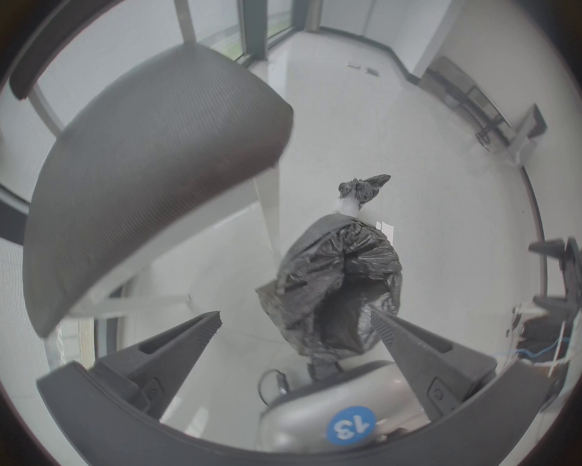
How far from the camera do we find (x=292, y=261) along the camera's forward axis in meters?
0.243

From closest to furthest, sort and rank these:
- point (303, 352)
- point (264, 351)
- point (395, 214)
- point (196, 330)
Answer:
1. point (196, 330)
2. point (303, 352)
3. point (264, 351)
4. point (395, 214)

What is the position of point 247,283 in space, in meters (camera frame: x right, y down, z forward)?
(-0.135, 0.157, 0.478)

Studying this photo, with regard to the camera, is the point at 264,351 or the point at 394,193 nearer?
the point at 264,351

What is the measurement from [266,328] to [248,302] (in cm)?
9.8

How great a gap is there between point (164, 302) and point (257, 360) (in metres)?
0.368

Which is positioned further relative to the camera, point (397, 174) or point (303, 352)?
point (397, 174)

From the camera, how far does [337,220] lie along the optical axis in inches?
10.78

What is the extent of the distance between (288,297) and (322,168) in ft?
1.713

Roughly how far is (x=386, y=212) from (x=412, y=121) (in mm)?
803

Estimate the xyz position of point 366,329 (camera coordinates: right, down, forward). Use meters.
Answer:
(0.131, 0.167, 0.237)

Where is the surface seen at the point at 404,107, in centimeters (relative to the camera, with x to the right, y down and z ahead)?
(80.4, -88.9, 80.8)

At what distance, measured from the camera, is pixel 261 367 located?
409 mm

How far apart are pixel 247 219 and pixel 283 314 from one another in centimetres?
37.7

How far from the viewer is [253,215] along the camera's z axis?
539 millimetres

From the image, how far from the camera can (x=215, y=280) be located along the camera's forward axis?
47.2cm

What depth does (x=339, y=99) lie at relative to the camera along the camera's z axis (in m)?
0.744

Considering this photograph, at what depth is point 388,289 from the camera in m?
0.263

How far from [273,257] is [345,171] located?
439 millimetres

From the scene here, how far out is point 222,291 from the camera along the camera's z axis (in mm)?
465

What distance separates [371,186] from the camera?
420 mm

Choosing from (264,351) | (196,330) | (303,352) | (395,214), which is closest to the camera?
(196,330)

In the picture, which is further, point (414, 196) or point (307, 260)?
point (414, 196)
